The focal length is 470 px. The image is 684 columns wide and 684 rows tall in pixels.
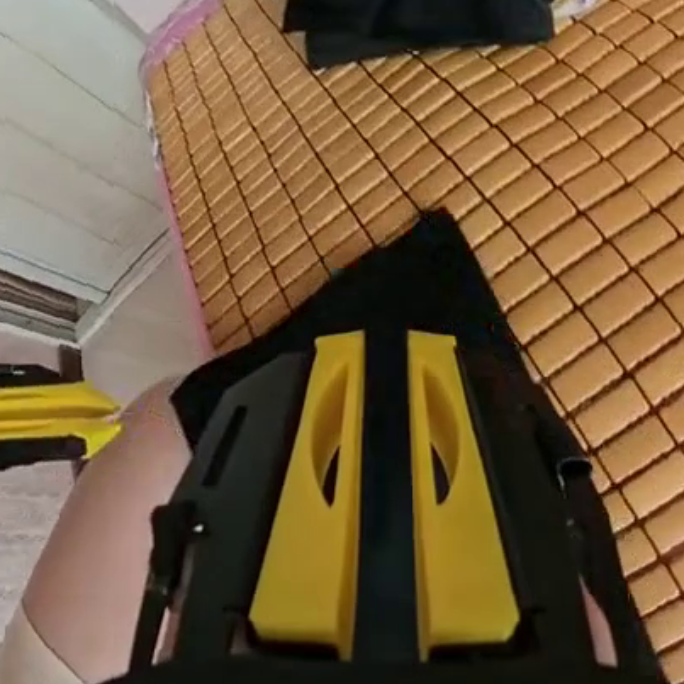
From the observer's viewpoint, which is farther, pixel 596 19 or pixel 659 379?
pixel 596 19

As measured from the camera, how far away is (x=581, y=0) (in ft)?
0.902

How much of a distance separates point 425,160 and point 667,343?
20.7 cm

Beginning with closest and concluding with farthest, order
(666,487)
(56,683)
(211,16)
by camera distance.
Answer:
(666,487), (56,683), (211,16)

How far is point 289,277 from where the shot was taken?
367 millimetres

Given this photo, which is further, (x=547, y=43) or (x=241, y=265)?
(x=241, y=265)

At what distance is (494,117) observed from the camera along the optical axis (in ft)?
0.996

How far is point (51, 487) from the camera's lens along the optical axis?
1130mm

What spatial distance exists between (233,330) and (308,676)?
13.79 inches

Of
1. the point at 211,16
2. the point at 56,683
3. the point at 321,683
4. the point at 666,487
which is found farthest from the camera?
the point at 211,16

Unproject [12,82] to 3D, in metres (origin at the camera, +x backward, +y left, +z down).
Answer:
(-0.782, 0.703, -0.534)

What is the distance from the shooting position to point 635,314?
233 millimetres

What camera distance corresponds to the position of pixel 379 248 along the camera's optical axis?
32.1 cm

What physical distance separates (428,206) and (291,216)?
12.1 cm

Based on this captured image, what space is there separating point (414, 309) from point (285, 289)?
0.118 m

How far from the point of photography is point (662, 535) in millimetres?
201

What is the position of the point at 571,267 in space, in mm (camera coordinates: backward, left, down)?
(-258, -135, -45)

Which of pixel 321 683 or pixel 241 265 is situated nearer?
pixel 321 683

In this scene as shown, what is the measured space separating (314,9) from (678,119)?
1.022 feet

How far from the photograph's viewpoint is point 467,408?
9.3cm

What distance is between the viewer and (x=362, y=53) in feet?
1.241

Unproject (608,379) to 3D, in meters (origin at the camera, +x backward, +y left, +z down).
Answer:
(-0.234, -0.146, 0.021)

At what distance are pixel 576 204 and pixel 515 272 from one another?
5.9 centimetres
